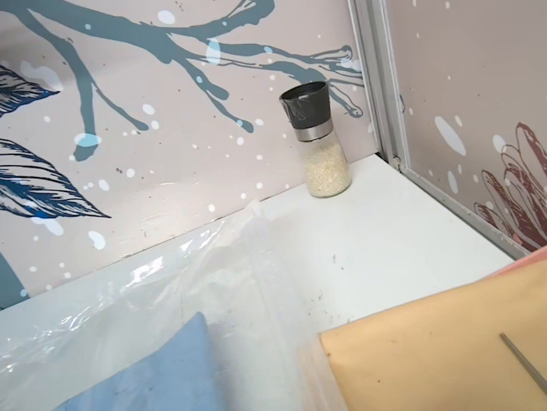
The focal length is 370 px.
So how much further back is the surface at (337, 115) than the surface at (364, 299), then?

268 mm

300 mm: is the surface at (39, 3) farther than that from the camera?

Yes

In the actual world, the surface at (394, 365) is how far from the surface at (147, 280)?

339 mm

